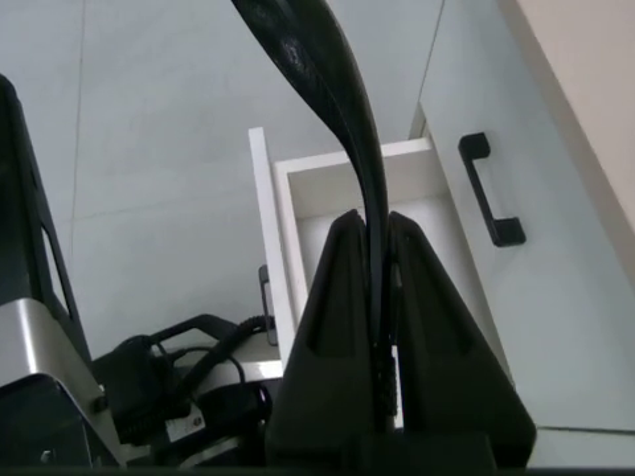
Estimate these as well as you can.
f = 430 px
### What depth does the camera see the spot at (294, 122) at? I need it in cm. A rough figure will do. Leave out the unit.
116

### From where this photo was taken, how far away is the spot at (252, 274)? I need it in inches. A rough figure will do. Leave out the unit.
41

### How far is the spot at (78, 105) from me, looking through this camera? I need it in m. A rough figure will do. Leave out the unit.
1.30

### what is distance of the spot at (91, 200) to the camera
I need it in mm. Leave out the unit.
1162

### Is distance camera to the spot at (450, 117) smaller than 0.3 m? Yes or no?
No

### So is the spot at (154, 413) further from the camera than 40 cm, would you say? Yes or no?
Yes

